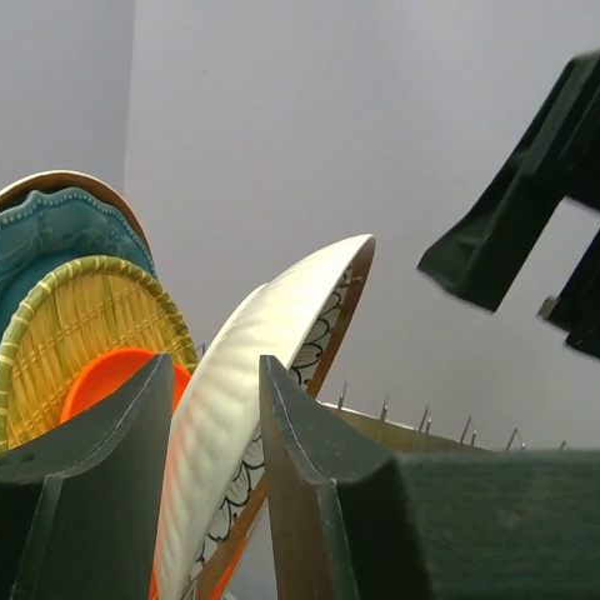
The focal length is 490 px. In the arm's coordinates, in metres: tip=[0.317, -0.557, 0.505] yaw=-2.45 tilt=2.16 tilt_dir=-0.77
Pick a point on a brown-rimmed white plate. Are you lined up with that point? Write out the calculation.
Brown-rimmed white plate: at (264, 331)
Where the gripper would land if lowered straight down: (208, 409)
Error right in the picture ~ 0.014 m
Error up in the picture ~ 0.013 m
Picture right, in the arm's axes = (cos(yaw), sin(yaw)) = (cos(-2.45), sin(-2.45)) = (-0.770, -0.638)
Picture up, in the arm's axes = (-sin(yaw), cos(yaw)) = (0.638, -0.770)
Move = error right * picture right + error up * picture up = 0.014 * (-0.770, -0.638) + 0.013 * (0.638, -0.770) = (-0.002, -0.019) m
New position = tip + move = (0.317, -0.557) + (-0.002, -0.019) = (0.315, -0.576) m
Distance to move = sqrt((-0.002)**2 + (-0.019)**2) = 0.019 m
Lined up (within 0.02 m)? 0.019 < 0.02, so yes
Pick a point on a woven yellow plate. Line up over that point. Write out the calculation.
Woven yellow plate: at (83, 331)
Where the gripper would land if lowered straight down: (208, 409)
Error right in the picture ~ -0.075 m
Error up in the picture ~ 0.124 m
Picture right, in the arm's axes = (cos(yaw), sin(yaw)) = (cos(-2.45), sin(-2.45)) = (-0.770, -0.638)
Picture up, in the arm's axes = (-sin(yaw), cos(yaw)) = (0.638, -0.770)
Move = error right * picture right + error up * picture up = -0.075 * (-0.770, -0.638) + 0.124 * (0.638, -0.770) = (0.137, -0.048) m
New position = tip + move = (0.317, -0.557) + (0.137, -0.048) = (0.454, -0.605) m
Distance to move = sqrt(0.137**2 + (-0.048)**2) = 0.145 m
Lined up before the move (within 0.02 m)? 0.145 >= 0.02, so no
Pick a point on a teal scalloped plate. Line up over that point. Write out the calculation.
Teal scalloped plate: at (20, 281)
Where the gripper would land if lowered straight down: (208, 409)
Error right in the picture ~ -0.103 m
Error up in the picture ~ 0.103 m
Picture right, in the arm's axes = (cos(yaw), sin(yaw)) = (cos(-2.45), sin(-2.45)) = (-0.770, -0.638)
Picture up, in the arm's axes = (-sin(yaw), cos(yaw)) = (0.638, -0.770)
Move = error right * picture right + error up * picture up = -0.103 * (-0.770, -0.638) + 0.103 * (0.638, -0.770) = (0.145, -0.014) m
New position = tip + move = (0.317, -0.557) + (0.145, -0.014) = (0.462, -0.571) m
Distance to move = sqrt(0.145**2 + (-0.014)**2) = 0.146 m
Lined up before the move (within 0.02 m)? 0.146 >= 0.02, so no
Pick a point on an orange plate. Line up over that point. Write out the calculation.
Orange plate: at (105, 375)
Where the gripper would land if lowered straight down: (208, 409)
Error right in the picture ~ -0.060 m
Error up in the picture ~ 0.121 m
Picture right, in the arm's axes = (cos(yaw), sin(yaw)) = (cos(-2.45), sin(-2.45)) = (-0.770, -0.638)
Picture up, in the arm's axes = (-sin(yaw), cos(yaw)) = (0.638, -0.770)
Move = error right * picture right + error up * picture up = -0.060 * (-0.770, -0.638) + 0.121 * (0.638, -0.770) = (0.123, -0.055) m
New position = tip + move = (0.317, -0.557) + (0.123, -0.055) = (0.440, -0.612) m
Distance to move = sqrt(0.123**2 + (-0.055)**2) = 0.135 m
Lined up before the move (within 0.02 m)? 0.135 >= 0.02, so no
